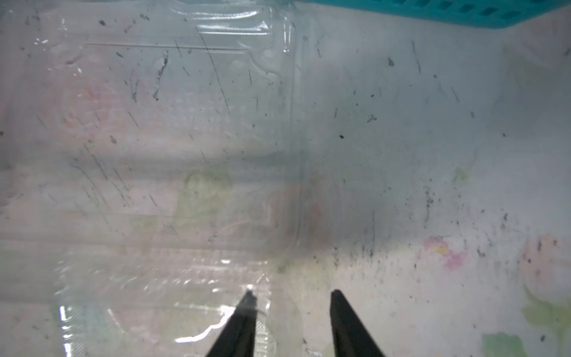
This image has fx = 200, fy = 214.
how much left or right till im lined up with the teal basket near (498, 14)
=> right: 11.0 centimeters
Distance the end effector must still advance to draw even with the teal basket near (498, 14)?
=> 6.9 centimeters
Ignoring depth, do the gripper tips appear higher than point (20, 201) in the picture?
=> no
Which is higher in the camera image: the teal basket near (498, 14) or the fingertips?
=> the teal basket near (498, 14)
